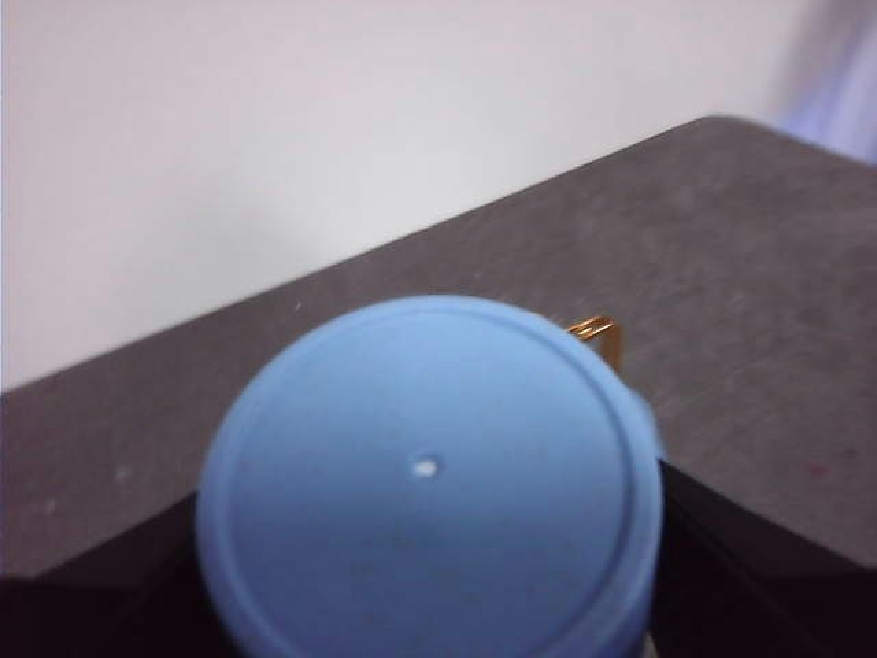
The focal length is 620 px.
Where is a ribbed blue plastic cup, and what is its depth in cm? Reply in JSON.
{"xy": [430, 483], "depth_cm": 7.7}
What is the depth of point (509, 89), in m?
0.776
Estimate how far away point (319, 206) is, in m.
0.743
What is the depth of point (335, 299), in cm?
74.9
